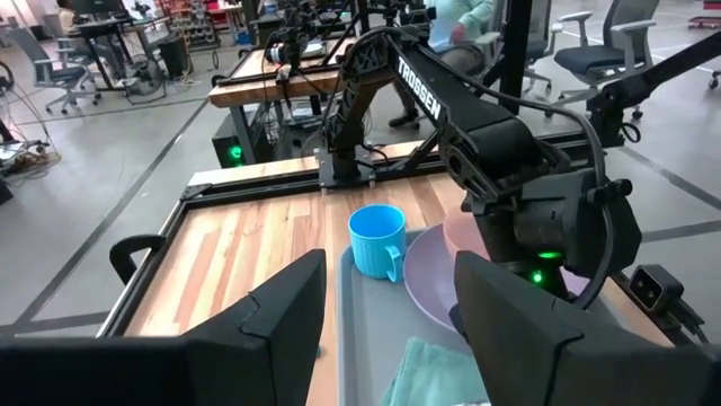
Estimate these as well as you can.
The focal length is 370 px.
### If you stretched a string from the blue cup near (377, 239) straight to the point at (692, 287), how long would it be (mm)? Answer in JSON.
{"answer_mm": 1581}

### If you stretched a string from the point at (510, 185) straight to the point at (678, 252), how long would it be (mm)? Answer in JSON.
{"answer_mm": 1796}

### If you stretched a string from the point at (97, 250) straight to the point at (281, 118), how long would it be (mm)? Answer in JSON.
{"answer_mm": 1447}

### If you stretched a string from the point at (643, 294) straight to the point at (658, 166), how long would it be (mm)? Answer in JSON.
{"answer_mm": 2234}

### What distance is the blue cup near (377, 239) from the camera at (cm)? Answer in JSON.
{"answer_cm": 51.6}

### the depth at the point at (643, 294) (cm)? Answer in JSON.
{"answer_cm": 45.3}

